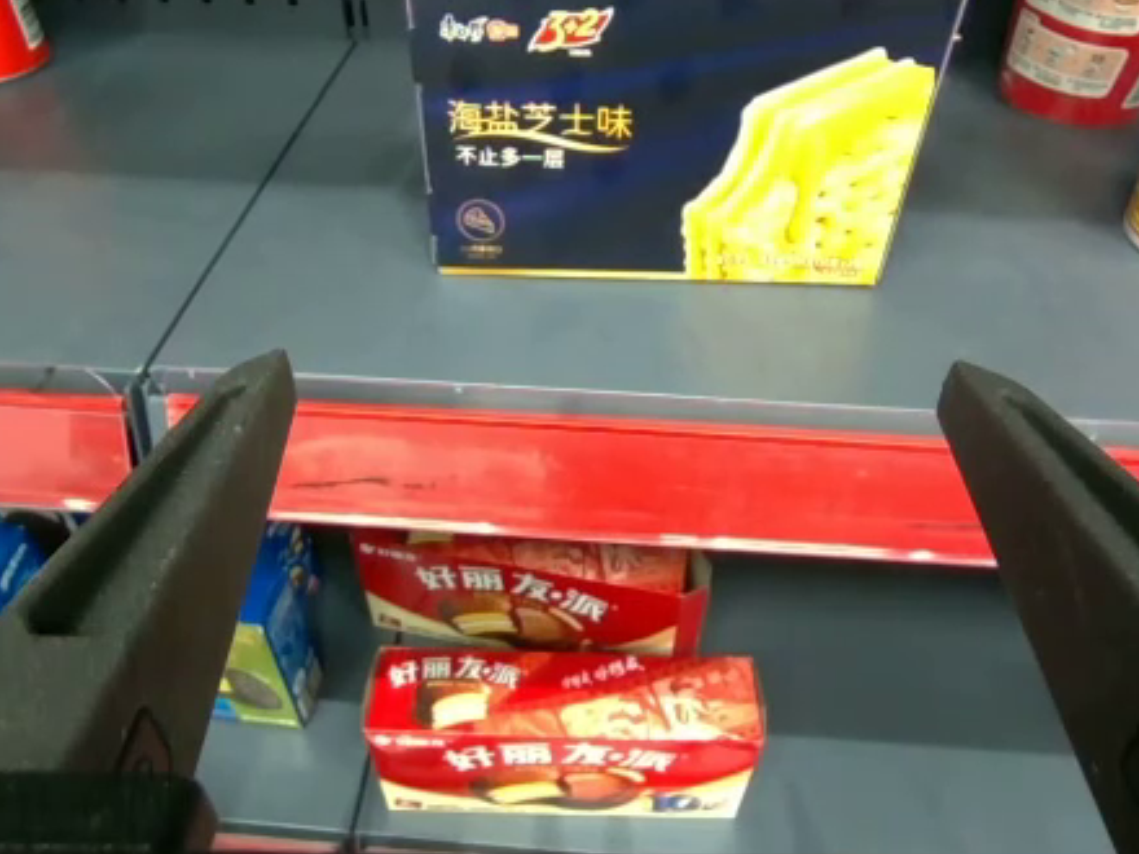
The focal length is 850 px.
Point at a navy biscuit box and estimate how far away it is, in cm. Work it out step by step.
Position in the image: (684, 112)
Endpoints: (420, 115), (930, 115)
Size in pixels = 930 − 420 = 510 px
True size ≈ 16.8 cm
Distance from the camera = focal length × true size ÷ size in pixels = 850 × 16.8 ÷ 510 = 28.0 cm
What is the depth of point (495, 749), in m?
0.507
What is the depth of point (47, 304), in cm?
29.9
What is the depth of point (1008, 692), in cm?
63.0
